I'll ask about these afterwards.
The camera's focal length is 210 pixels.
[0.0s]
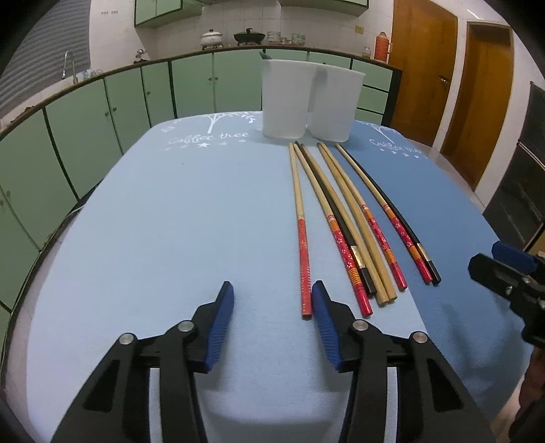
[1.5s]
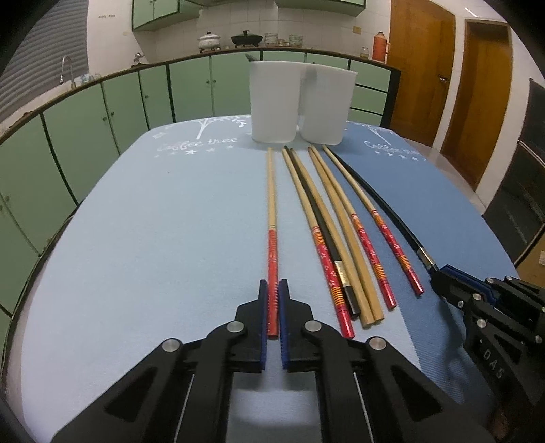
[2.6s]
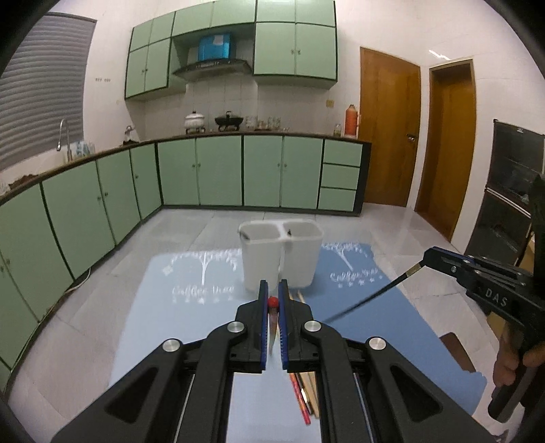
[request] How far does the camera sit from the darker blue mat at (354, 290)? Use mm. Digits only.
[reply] 412
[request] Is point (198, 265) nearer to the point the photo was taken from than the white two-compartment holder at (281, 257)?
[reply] no
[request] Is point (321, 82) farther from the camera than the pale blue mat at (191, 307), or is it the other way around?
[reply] point (321, 82)
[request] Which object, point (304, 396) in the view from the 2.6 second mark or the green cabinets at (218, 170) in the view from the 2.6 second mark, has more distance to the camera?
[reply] green cabinets at (218, 170) in the view from the 2.6 second mark
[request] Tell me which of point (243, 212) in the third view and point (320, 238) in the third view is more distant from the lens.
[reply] point (243, 212) in the third view
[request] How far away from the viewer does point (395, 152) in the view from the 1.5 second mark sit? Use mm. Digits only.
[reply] 305
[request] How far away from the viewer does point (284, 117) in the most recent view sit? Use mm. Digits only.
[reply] 2111
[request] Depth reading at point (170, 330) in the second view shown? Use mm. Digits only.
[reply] 106
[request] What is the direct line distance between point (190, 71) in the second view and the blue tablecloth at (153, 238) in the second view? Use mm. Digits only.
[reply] 2073
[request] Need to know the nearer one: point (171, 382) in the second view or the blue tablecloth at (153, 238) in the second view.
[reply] point (171, 382) in the second view
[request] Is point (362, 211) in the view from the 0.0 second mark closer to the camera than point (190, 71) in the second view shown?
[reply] yes
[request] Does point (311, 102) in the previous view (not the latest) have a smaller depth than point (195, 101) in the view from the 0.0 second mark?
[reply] yes
